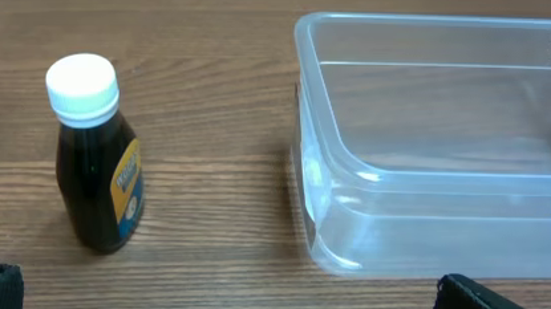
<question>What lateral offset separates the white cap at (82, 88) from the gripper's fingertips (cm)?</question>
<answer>left 5.9 centimetres</answer>
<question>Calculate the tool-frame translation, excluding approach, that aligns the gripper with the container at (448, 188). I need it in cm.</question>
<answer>right 9.0 centimetres, then down 2.2 centimetres</answer>
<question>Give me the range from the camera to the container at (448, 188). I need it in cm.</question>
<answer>~17.2 centimetres</answer>
